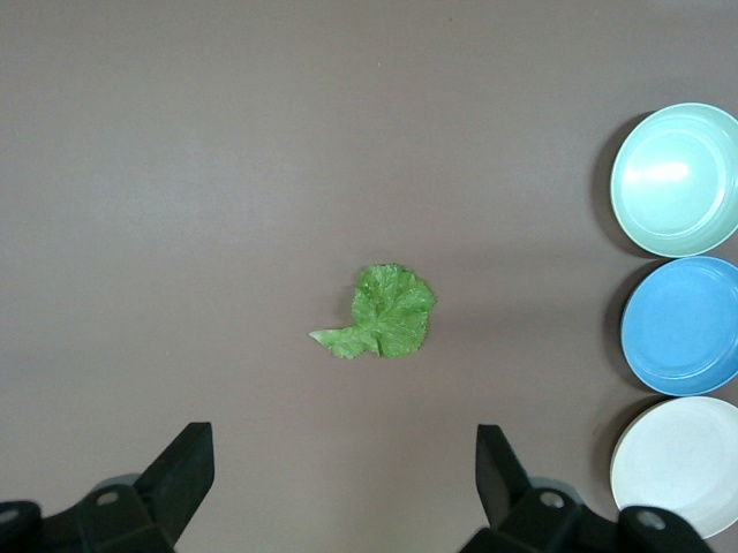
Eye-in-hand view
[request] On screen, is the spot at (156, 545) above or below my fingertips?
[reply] The spot at (156, 545) appears below the fingertips in the 2D image.
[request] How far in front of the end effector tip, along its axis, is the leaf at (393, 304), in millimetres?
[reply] I'd say 438 mm.
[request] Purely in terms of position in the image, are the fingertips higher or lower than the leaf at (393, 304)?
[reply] The fingertips are lower in the image.
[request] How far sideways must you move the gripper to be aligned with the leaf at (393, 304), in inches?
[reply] Close to 1.5 in right.
